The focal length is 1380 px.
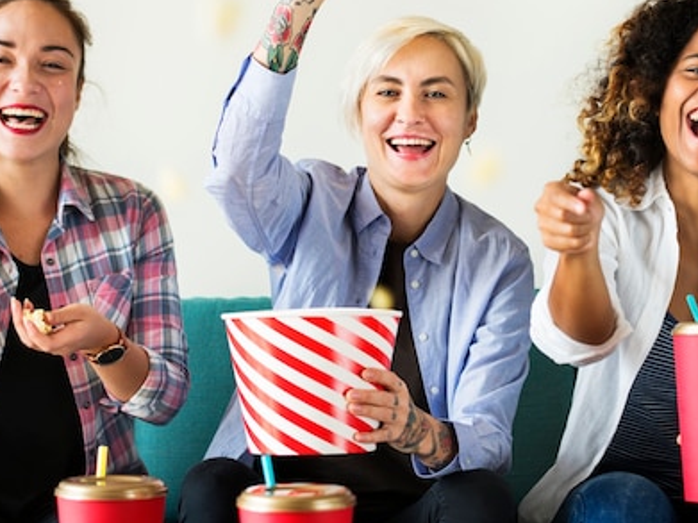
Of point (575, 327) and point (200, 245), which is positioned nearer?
point (575, 327)

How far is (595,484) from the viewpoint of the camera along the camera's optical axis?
5.78 ft

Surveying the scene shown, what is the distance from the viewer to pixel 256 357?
57.1 inches

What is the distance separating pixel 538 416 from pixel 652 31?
0.70 metres

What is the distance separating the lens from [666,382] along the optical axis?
1.90 metres

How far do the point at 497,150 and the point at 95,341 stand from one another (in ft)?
4.18

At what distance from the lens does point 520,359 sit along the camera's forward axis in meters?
1.92

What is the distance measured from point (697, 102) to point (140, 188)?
31.8 inches

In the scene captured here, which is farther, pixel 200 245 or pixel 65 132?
pixel 200 245

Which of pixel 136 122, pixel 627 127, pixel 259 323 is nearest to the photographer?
pixel 259 323

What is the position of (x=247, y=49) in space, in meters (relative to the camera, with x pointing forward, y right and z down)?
(2.71, -0.20, -0.42)

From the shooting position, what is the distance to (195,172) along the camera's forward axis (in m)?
2.68

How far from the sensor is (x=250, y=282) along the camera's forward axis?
2699 mm

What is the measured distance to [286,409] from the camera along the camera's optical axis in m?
1.44

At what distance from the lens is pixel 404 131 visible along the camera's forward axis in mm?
1929

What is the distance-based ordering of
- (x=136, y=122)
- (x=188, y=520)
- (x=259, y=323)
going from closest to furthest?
(x=259, y=323), (x=188, y=520), (x=136, y=122)

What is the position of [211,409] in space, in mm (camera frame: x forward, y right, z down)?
(2309, -229, 247)

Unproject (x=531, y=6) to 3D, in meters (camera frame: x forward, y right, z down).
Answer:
(2.75, 0.37, -0.51)

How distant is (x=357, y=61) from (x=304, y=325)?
0.69 m

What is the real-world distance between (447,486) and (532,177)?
3.75 feet

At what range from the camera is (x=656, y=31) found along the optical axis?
2.04m

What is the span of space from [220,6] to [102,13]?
23cm
